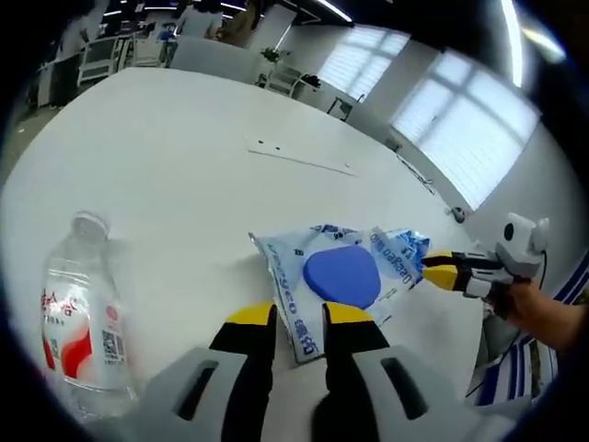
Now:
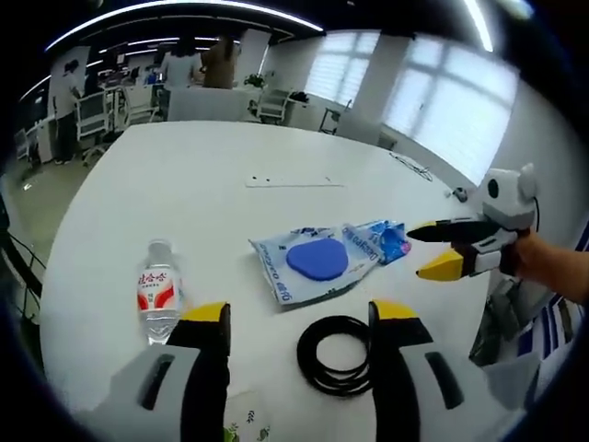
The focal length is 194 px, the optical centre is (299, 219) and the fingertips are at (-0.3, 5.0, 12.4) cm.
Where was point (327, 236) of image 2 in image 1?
[354, 241]
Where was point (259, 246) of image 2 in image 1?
[266, 247]
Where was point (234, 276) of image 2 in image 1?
[224, 294]
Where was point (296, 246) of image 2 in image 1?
[318, 253]
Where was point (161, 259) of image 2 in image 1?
[88, 248]
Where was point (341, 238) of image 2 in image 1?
[370, 248]
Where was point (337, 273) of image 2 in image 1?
[368, 300]
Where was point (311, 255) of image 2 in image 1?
[336, 270]
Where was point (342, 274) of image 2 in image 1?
[374, 303]
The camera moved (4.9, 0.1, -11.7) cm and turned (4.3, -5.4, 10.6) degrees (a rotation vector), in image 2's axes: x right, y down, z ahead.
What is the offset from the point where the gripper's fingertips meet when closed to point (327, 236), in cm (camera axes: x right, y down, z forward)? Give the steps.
In image 1: (354, 241)
Lens distortion: small
With the camera's turn undone = (354, 241) rotated by (-4.3, 5.4, -10.6) degrees = (380, 244)
Disparity in x = 380 - 327 = 53 px
Pixels from centre = 380 - 299 = 81 px
Depth = (focal length × move right - pixels from centre × move ahead) / disparity = (194 × 4.9 - 81 × (-11.7)) / 53 = (950.6 - (-947.7)) / 53 = 1898.3 / 53 = 35.8 cm
Right of the camera = (x - centre x) × depth / focal length = (327 - 299) × 35.8 / 194 = 5.2 cm
Down from the camera = (y - centre y) × depth / focal length = (236 - 219) × 35.8 / 194 = 3.1 cm
From the fingertips = (right, down, depth) - fingertips = (5.2, 3.1, 35.8) - (-0.3, 5.0, 12.4) = (5.5, -1.9, 23.4) cm
Between the fingers? no
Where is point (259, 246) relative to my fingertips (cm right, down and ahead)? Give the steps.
In image 1: (266, 247)
Lens distortion: small
With the camera's turn undone = (266, 247) rotated by (-4.3, 5.4, -10.6) degrees = (291, 266)
Disparity in x = 291 - 259 = 32 px
Pixels from centre = 291 - 299 = -8 px
Depth = (focal length × move right - pixels from centre × move ahead) / disparity = (194 × 4.9 - (-8) × (-11.7)) / 32 = (950.6 - 93.6) / 32 = 857 / 32 = 26.8 cm
Right of the camera ≈ -5.7 cm
Down from the camera ≈ 3.8 cm
From the fingertips = (right, down, depth) - fingertips = (-5.7, 3.8, 26.8) - (-0.3, 5.0, 12.4) = (-5.4, -1.2, 14.4) cm
Between the fingers? no
